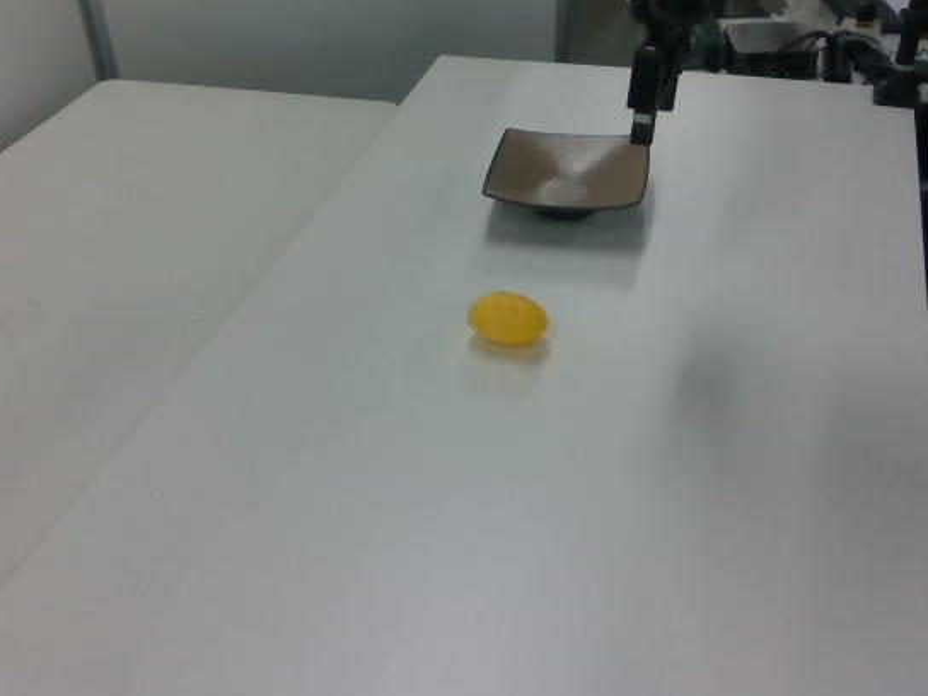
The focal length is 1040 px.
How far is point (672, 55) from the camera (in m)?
1.010
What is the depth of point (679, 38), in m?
1.031
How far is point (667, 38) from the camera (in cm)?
99.3
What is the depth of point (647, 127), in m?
1.025
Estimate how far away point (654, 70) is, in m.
0.978
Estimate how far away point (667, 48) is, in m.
0.998
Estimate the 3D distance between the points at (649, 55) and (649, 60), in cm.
0.5
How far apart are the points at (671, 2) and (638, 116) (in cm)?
11.0
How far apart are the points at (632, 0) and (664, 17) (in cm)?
4.0
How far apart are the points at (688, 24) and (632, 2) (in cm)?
5.9
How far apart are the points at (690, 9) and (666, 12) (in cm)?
2.2
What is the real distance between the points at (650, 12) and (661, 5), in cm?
1.2
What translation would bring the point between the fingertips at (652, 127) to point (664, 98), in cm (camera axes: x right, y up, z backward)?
1.9, 3.5, -2.3
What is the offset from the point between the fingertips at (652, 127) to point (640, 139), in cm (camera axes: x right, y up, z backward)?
-2.4, -2.1, 4.7
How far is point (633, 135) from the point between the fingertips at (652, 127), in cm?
5.8
